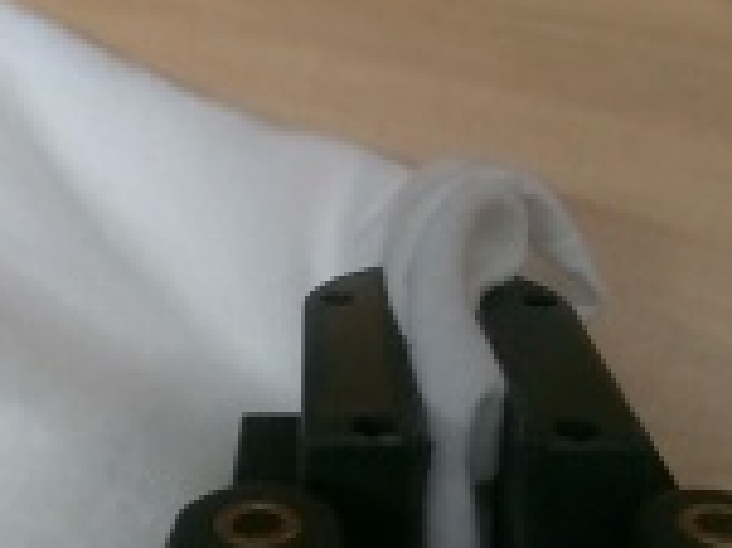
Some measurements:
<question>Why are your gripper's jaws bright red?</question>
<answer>The gripper's jaws are black, not bright red.</answer>
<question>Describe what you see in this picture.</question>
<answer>A black gripper is pinching a fold of white cloth above a light brown, wood-like surface.</answer>
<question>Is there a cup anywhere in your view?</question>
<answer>No, there is no cup in view.</answer>
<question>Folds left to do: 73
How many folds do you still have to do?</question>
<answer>73 folds</answer>
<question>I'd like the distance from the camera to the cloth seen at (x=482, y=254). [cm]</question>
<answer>10.1</answer>
